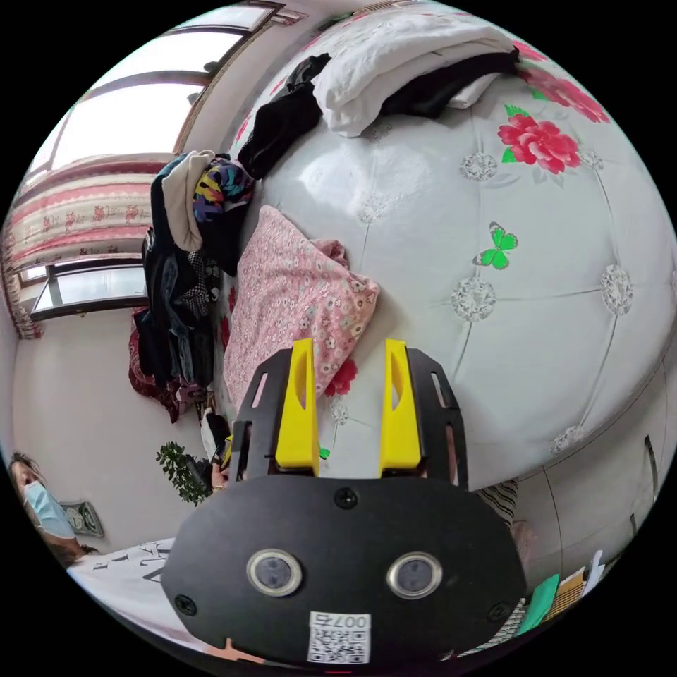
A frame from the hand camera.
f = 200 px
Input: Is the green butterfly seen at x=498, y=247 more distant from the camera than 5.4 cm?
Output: Yep
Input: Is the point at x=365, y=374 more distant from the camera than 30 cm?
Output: Nope
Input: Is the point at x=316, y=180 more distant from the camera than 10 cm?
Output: Yep
